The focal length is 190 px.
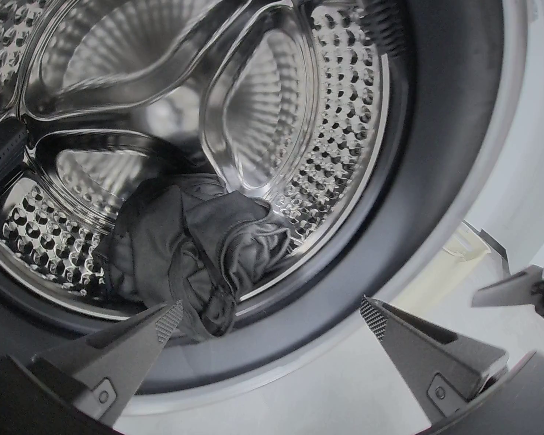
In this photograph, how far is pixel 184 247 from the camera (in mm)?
190

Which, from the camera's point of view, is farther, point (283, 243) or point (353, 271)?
point (283, 243)

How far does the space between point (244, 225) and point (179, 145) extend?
169 millimetres

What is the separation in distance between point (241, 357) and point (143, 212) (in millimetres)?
196

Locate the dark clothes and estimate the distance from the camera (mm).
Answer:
(193, 254), 188 mm

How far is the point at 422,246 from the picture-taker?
11.5cm

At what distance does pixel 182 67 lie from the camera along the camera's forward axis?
0.628 feet

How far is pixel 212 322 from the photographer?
17.3 cm

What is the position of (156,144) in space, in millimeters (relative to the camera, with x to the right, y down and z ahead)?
(-173, -108, 246)

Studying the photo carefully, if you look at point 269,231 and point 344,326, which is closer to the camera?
point 344,326

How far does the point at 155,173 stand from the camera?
27.8cm

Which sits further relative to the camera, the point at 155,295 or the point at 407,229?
the point at 155,295

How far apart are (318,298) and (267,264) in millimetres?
68

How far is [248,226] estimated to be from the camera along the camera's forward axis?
0.207 metres

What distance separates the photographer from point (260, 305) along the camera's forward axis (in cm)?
19.2

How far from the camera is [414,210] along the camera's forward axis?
0.380 feet

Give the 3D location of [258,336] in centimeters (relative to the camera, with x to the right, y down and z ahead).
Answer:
(-1.3, 11.9, 17.4)

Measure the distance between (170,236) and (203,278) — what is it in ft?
0.200
